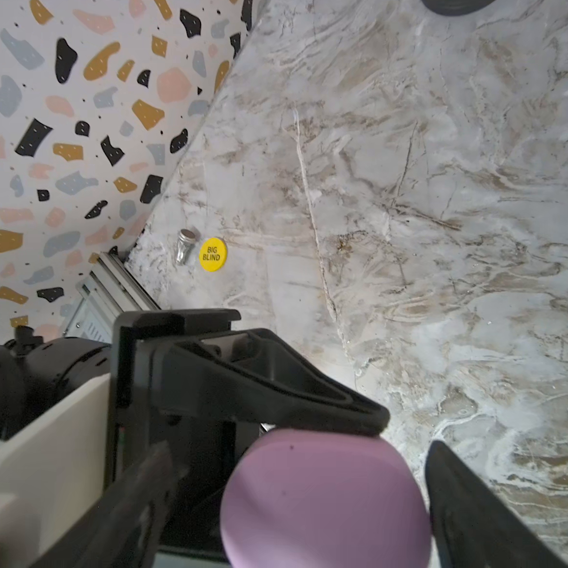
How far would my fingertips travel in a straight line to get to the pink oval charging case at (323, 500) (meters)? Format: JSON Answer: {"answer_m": 0.012}
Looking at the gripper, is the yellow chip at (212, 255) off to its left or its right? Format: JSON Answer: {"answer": "left"}
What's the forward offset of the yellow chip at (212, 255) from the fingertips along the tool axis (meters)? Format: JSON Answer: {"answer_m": 0.401}
